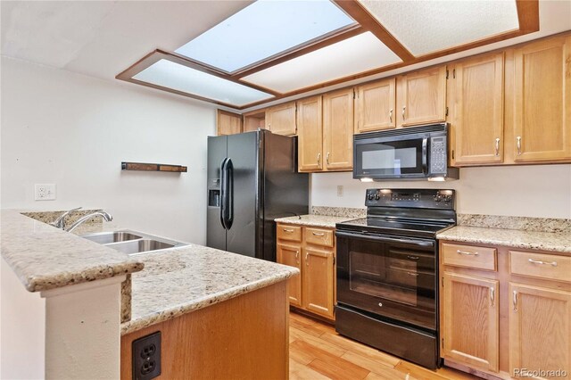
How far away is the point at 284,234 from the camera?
113 inches

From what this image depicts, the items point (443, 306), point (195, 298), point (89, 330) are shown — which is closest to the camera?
point (89, 330)

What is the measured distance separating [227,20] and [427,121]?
1642mm

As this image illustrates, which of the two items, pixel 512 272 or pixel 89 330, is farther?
pixel 512 272

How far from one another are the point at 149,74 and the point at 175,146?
0.82 metres

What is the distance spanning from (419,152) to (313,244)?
1.18m

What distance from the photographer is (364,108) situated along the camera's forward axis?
2658mm

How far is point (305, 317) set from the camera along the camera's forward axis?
280cm

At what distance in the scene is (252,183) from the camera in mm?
2854

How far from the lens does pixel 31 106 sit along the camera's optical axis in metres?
2.27

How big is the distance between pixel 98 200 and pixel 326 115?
2234 millimetres

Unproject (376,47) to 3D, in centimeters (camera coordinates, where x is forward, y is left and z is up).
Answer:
(202, -62, 97)

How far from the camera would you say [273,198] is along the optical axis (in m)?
2.94

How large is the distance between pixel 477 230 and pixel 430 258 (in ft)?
1.54

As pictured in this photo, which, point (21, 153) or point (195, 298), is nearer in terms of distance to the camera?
point (195, 298)

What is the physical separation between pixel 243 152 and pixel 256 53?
42.1 inches

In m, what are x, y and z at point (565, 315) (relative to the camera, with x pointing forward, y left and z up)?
(1.60, -1.52, -0.68)

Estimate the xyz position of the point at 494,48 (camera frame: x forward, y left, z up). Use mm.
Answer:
(2014, -1427, 965)

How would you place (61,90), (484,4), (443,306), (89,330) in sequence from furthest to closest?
(61,90) > (443,306) > (484,4) > (89,330)

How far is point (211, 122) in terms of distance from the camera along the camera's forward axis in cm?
353

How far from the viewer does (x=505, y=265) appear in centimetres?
178

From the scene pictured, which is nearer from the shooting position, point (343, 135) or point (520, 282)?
point (520, 282)

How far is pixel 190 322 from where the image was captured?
0.79m
